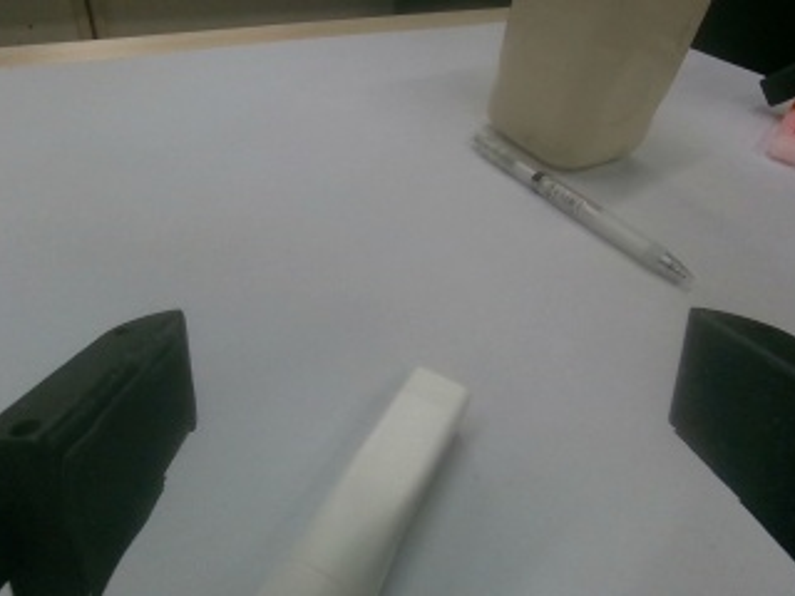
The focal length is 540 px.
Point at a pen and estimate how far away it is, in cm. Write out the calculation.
Position in the image: (580, 204)
Edge pixels: (474, 136), (690, 283)
Size in the image = sqrt((690 - 474)^2 + (283 - 136)^2) = 261 px
Actual size: about 14.6 cm
Depth = focal length * actual size / size in the image = 540 * 14.6 / 261 = 30.2 cm
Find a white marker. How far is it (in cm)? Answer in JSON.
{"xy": [383, 487], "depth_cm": 13.7}
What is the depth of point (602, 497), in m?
0.167
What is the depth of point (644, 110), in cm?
31.0
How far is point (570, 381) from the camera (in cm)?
20.1
